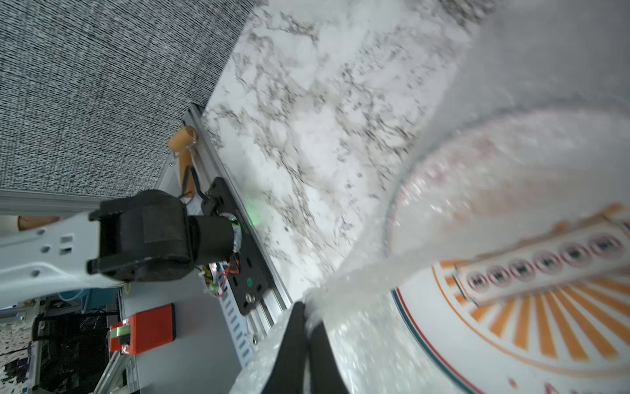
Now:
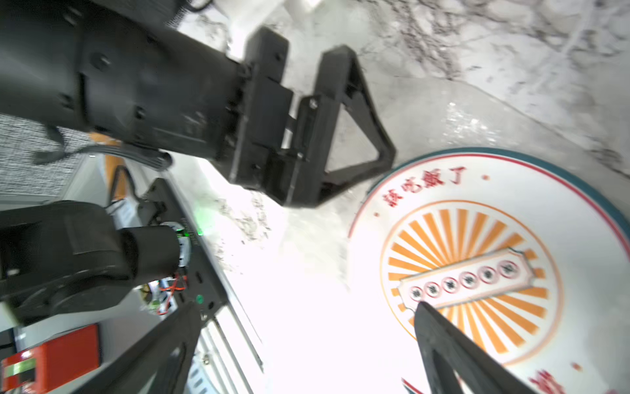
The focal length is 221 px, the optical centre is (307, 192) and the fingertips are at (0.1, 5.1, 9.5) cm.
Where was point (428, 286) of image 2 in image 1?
[493, 273]
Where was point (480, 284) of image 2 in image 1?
[565, 267]
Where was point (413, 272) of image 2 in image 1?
[471, 257]
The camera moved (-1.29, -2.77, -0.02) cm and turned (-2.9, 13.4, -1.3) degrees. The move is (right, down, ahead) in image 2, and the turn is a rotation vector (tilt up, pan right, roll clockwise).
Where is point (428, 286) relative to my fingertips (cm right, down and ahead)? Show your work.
In image 1: (493, 273)
Lens distortion: small
With the camera's turn undone = (493, 273) rotated by (2.9, -13.4, 1.3) degrees = (415, 253)
Disparity in y = 253 − 286 = -33 px
Pixels from centre = 253 − 192 = 61 px
Depth = (focal length × move down − pixels from centre × move ahead) ÷ disparity = (221 × (-2.77) − 61 × (-0.02)) ÷ (-33) = (-612.17 − (-1.22)) ÷ (-33) = -610.95 ÷ (-33) = 18.5 cm
Right of the camera ≈ 10.1 cm
Down from the camera ≈ 7.4 cm
Offset = (right, down, depth) − fingertips = (10.1, 7.4, 18.5) − (0.1, 5.1, 9.5) = (10.0, 2.3, 9.0) cm
Would the fingertips close on that exact spot? no
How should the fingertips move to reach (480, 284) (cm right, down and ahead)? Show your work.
In image 1: (565, 267)
Lens distortion: small
With the camera's turn undone = (565, 267) rotated by (2.9, -13.4, 1.3) degrees = (464, 246)
Disparity in y = 246 − 284 = -38 px
Pixels from centre = 246 − 192 = 54 px
Depth = (focal length × move down − pixels from centre × move ahead) ÷ disparity = (221 × (-2.77) − 54 × (-0.02)) ÷ (-38) = (-612.17 − (-1.08)) ÷ (-38) = -611.09 ÷ (-38) = 16.1 cm
Right of the camera ≈ 12.6 cm
Down from the camera ≈ 6.3 cm
Offset = (right, down, depth) − fingertips = (12.6, 6.3, 16.1) − (0.1, 5.1, 9.5) = (12.5, 1.2, 6.6) cm
Would the fingertips close on that exact spot? no
